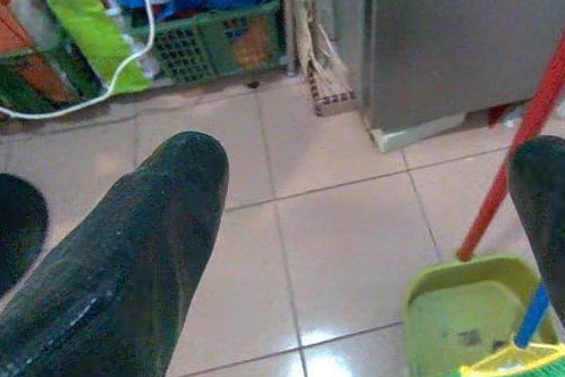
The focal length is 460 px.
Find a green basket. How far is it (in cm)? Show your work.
Pixel: (213, 45)
Endpoints: (155, 57), (278, 33)
Size in pixels = sqrt((278 - 155)**2 + (57 - 33)**2) = 125 px
True size ~ 25.5 cm
Distance = focal length * true size / size in pixels = 460 * 25.5 / 125 = 93.8 cm
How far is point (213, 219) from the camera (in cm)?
9.4
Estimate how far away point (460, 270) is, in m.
0.775
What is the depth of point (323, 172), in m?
0.976
